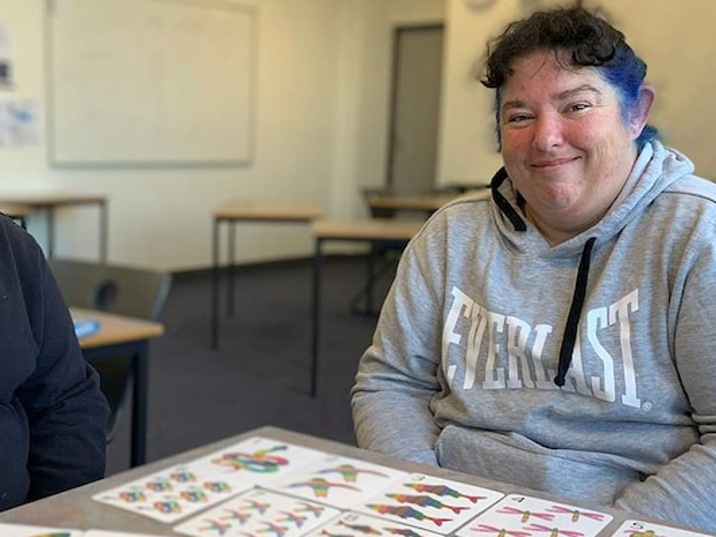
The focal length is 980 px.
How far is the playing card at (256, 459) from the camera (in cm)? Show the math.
Opposite edges: (189, 466), (324, 453)
Actual size ~ 17.7 cm
Apparent size = sqrt((324 - 189)**2 + (466 - 453)**2) = 136 px
Depth = focal length * actual size / apparent size = 980 * 17.7 / 136 = 127.5 cm
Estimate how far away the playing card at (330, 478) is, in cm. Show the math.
Opposite edges: (269, 487), (407, 473)
Actual size ~ 17.0 cm
Apparent size = sqrt((407 - 269)**2 + (487 - 473)**2) = 139 px
Depth = focal length * actual size / apparent size = 980 * 17.0 / 139 = 119.9 cm
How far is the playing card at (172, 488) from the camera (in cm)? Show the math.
Opposite edges: (93, 498), (235, 490)
Actual size ~ 16.6 cm
Apparent size = sqrt((235 - 93)**2 + (498 - 490)**2) = 142 px
Depth = focal length * actual size / apparent size = 980 * 16.6 / 142 = 114.6 cm
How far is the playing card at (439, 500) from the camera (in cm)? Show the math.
Opposite edges: (356, 509), (503, 494)
Actual size ~ 17.1 cm
Apparent size = sqrt((503 - 356)**2 + (509 - 494)**2) = 148 px
Depth = focal length * actual size / apparent size = 980 * 17.1 / 148 = 113.2 cm
